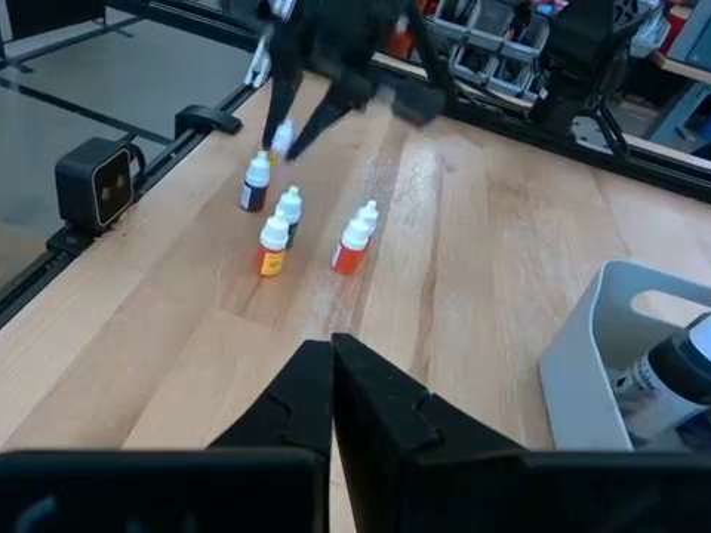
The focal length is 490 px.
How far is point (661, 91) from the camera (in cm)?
202.8
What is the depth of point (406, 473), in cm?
6.0
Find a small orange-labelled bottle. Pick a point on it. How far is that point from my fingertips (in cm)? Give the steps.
Where the fingertips would meet: pixel (332, 353), depth ≈ 10.9 cm
Small orange-labelled bottle: pixel (273, 239), depth ≈ 30.8 cm
Forward = object depth - fingertip depth = 30.8 - 10.9 = 19.9 cm
Right of the fingertips ≈ -1.8 cm
Down from the fingertips ≈ -3.9 cm
Distance = √(forward² + right² + down²) = √(19.9² + (-1.8)² + (-3.9)²) = 20.4 cm
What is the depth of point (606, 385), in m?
0.236
